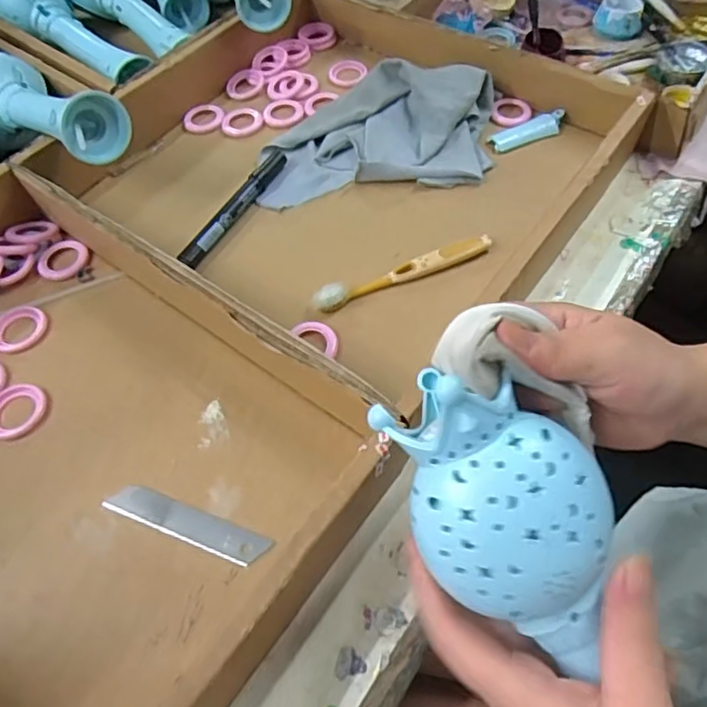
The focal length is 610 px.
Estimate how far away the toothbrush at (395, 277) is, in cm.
44.5
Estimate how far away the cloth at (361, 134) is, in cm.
51.1
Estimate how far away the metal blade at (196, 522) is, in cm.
34.6
